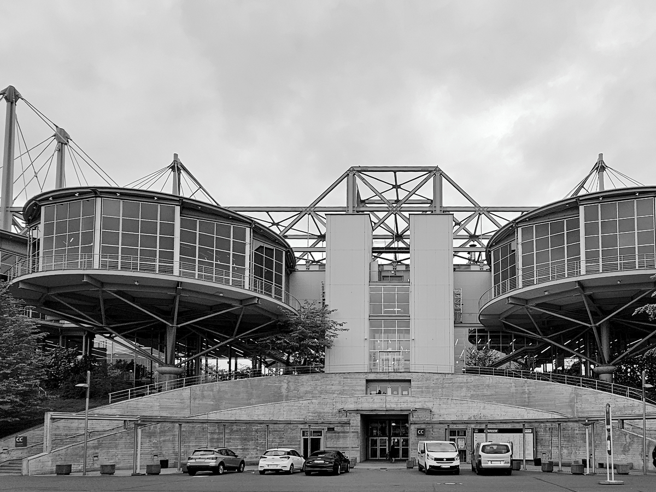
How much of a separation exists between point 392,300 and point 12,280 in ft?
89.5

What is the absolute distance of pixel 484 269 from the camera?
232ft

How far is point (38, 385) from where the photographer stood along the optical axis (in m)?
55.7

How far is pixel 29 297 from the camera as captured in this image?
55.4 metres

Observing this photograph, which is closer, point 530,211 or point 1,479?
point 1,479

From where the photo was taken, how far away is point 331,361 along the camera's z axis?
203 ft

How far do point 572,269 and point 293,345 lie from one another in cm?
2060

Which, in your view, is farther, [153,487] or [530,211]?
[530,211]

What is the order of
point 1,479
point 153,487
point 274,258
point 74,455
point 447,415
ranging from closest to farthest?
point 153,487 → point 1,479 → point 74,455 → point 447,415 → point 274,258

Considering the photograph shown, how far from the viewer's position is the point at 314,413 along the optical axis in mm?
51059

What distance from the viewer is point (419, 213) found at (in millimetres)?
63551

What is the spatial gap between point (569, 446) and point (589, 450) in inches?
184

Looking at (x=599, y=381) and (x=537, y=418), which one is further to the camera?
(x=599, y=381)

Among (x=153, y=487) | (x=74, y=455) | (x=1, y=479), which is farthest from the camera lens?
(x=74, y=455)

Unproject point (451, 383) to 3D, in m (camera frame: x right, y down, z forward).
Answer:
(8.67, 9.67, 56.32)

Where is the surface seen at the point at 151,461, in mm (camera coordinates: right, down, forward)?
(-9732, 11897, 45014)

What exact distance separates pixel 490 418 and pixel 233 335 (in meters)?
23.8

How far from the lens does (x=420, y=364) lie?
61.0 metres

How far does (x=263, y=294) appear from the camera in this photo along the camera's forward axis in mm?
58015

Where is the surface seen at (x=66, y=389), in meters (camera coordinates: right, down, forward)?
(-18.84, 10.35, 59.00)

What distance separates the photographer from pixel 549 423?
42.7m

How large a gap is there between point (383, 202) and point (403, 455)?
28.0 meters

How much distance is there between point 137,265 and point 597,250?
98.1ft
